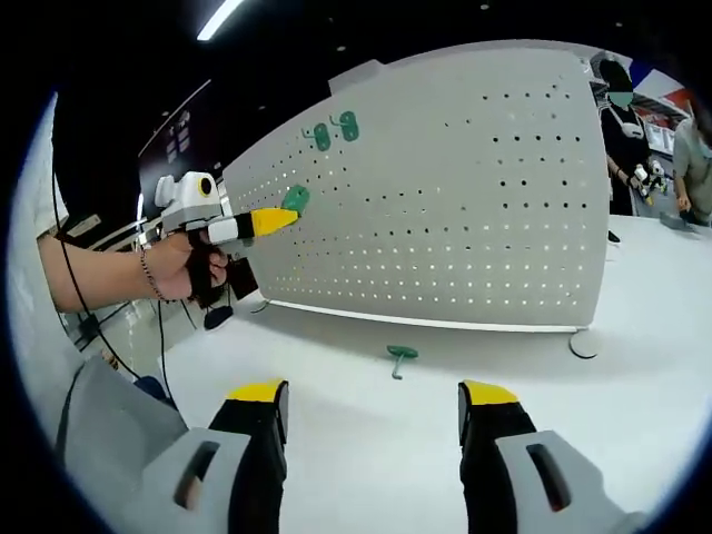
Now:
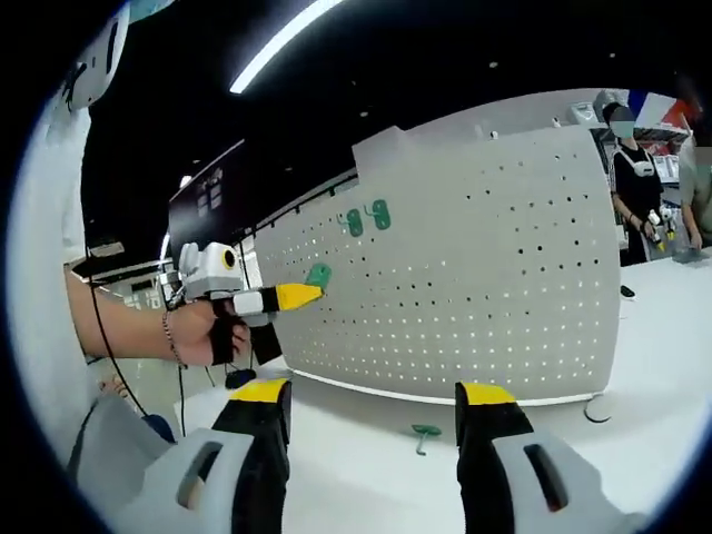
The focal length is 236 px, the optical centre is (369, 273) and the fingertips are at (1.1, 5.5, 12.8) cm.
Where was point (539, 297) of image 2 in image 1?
[521, 233]
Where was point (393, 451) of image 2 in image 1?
[374, 376]
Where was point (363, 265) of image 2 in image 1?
[334, 184]
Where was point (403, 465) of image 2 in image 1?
[385, 389]
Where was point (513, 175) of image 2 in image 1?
[498, 106]
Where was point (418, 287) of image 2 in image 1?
[393, 214]
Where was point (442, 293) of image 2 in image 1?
[418, 221]
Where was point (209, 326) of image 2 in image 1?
[186, 257]
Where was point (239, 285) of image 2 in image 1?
[216, 212]
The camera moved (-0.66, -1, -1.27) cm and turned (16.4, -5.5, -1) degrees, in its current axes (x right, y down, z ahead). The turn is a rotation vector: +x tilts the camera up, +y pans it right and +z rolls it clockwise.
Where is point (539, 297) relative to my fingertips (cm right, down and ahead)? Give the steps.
In image 1: (521, 233)
Lens distortion: too large to triangulate
Depth: about 23.7 cm
Right of the camera: about 21.2 cm
Down from the camera: about 3.0 cm
Offset = (right, down, depth) - fingertips = (21.2, 3.0, 23.7) - (1.1, 5.5, 12.8) = (20.1, -2.5, 10.9) cm
Would closing now pinch that exact spot? no
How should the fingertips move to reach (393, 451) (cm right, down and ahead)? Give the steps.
In image 1: (374, 376)
Lens distortion: too large to triangulate
Depth: about 25.6 cm
Right of the camera: about 3.3 cm
Down from the camera: about 24.6 cm
Offset = (right, down, depth) - fingertips = (3.3, 24.6, 25.6) - (1.1, 5.5, 12.8) = (2.2, 19.1, 12.8) cm
Would closing now pinch that exact spot? no
